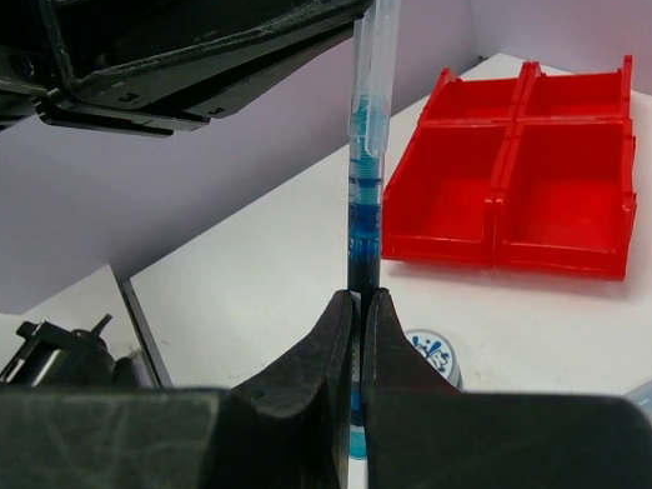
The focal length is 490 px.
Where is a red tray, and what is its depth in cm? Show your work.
Position in the image: (513, 173)
Endpoints: (407, 149), (631, 168)
Size in pixels = sqrt((631 - 407)^2 + (168 - 149)^2) = 225 px
Actual size ≈ 23.7 cm
Depth = focal length * actual size / size in pixels = 490 * 23.7 / 225 = 51.6 cm
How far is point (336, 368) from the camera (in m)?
0.09
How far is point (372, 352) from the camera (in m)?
0.10
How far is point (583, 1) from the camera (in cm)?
65.7
